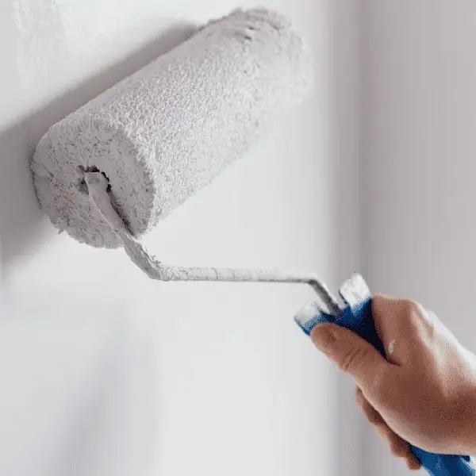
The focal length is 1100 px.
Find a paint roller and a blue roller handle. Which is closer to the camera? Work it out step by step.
Paint roller: at (172, 140), depth ≈ 66.1 cm
Blue roller handle: at (370, 334), depth ≈ 73.2 cm
Compare the depths: 66.1 < 73.2
Closer: paint roller
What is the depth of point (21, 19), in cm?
65.4
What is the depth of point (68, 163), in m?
0.660
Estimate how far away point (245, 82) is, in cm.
71.8
